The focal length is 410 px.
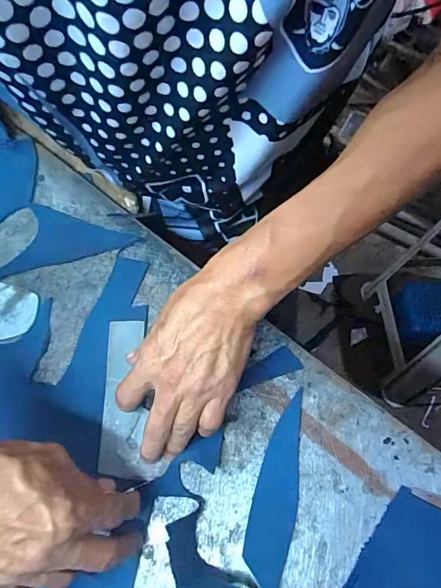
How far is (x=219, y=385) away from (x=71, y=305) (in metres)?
0.187

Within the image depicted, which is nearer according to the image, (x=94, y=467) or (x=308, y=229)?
(x=308, y=229)

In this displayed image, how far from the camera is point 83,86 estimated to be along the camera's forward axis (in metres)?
0.287

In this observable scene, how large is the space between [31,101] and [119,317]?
0.185 metres

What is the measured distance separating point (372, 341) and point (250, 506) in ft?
3.423

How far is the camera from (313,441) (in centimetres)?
34.1

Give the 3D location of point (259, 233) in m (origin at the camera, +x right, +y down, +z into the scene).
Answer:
(0.028, -0.042, 0.290)

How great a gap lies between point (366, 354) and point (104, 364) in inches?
41.47

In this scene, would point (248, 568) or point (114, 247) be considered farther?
point (114, 247)

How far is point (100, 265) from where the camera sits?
0.419 m

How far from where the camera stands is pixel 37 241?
1.416 ft

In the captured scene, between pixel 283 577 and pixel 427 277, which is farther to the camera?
pixel 427 277

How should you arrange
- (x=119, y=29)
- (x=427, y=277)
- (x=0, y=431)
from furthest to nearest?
(x=427, y=277) → (x=0, y=431) → (x=119, y=29)

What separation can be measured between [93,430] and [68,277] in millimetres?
152

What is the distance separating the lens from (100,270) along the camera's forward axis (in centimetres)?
41.7

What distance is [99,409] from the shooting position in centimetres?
36.2

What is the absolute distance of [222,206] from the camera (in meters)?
0.413

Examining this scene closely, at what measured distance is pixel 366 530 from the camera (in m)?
0.312

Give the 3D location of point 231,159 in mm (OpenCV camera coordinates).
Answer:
(10, -111, 350)

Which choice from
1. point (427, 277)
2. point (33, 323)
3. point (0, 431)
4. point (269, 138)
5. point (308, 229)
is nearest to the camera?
point (308, 229)

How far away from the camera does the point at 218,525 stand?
0.323 meters

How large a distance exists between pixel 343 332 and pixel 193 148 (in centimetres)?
108.7

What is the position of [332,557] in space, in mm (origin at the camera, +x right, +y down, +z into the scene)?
(89, 210, 307)
